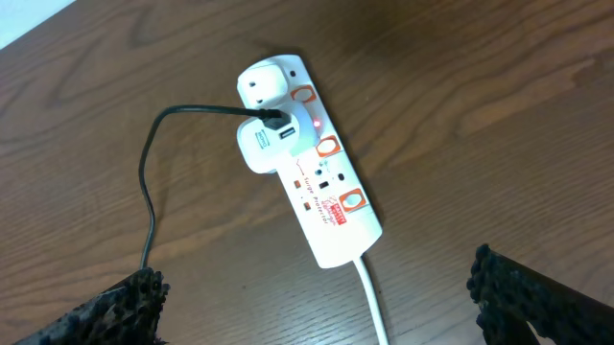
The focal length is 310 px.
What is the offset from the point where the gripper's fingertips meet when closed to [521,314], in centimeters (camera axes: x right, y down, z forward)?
(5.1, -0.1, -2.3)

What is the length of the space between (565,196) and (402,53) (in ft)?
0.625

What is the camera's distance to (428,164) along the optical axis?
0.950ft

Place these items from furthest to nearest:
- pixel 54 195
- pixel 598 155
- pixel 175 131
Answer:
pixel 54 195
pixel 175 131
pixel 598 155

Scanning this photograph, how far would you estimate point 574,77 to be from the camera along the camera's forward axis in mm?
265

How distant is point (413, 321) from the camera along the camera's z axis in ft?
0.931

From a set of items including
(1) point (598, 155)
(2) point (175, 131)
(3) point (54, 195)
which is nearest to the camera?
(1) point (598, 155)

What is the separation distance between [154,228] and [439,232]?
0.298 m

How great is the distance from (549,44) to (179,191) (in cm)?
38.5

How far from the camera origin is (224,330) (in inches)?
12.73

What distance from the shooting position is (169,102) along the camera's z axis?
353mm

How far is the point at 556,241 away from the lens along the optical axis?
26.2 centimetres

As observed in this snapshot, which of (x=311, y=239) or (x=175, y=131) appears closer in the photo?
(x=311, y=239)

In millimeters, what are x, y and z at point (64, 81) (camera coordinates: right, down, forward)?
(-301, -112, 388)

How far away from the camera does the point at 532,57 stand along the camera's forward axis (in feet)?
0.900

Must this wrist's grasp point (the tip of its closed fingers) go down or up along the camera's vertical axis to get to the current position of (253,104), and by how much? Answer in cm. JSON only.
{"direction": "up", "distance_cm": 9.8}

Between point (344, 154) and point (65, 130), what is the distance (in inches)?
13.73

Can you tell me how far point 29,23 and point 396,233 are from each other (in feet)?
1.691

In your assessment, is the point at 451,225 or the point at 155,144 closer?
the point at 451,225

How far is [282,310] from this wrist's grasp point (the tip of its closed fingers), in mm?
241

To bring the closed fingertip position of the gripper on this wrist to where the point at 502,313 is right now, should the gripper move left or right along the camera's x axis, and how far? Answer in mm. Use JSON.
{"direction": "right", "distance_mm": 51}

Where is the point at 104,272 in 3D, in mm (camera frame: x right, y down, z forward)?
(-233, 119, 360)

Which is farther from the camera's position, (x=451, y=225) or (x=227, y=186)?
(x=227, y=186)

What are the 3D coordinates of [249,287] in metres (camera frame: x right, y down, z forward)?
(-0.056, 0.120, 0.319)

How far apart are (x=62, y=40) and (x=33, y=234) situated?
0.247 m

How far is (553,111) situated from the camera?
0.268 meters

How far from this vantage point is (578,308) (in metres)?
0.061
